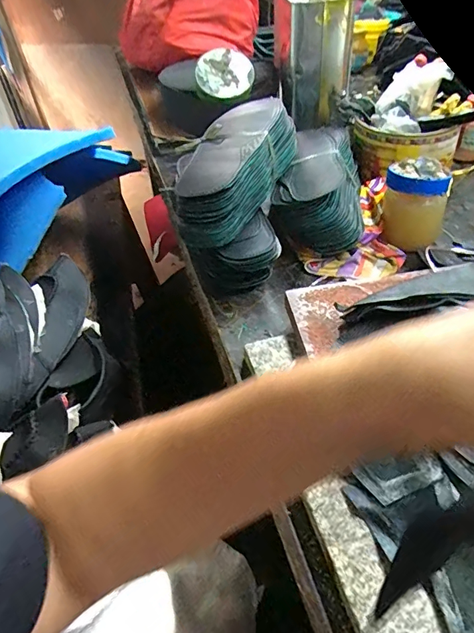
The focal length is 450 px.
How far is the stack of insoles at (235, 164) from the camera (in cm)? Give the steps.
Endpoints: (285, 108), (180, 231)
Physical size ~ 20.8 cm
Size in the image = sqrt((285 - 180)**2 + (231 - 108)**2) = 162 px
Depth = focal length * physical size / size in the image = 450 * 20.8 / 162 = 57.8 cm
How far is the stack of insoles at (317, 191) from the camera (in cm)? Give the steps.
Endpoints: (323, 127), (323, 256)
Physical size ~ 18.2 cm
Size in the image = 256 - 127 = 129 px
Depth = focal length * physical size / size in the image = 450 * 18.2 / 129 = 63.5 cm
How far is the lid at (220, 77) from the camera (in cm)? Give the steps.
Endpoints: (194, 75), (254, 75)
Physical size ~ 10.7 cm
Size in the image = 254 - 194 = 60 px
Depth = focal length * physical size / size in the image = 450 * 10.7 / 60 = 80.2 cm
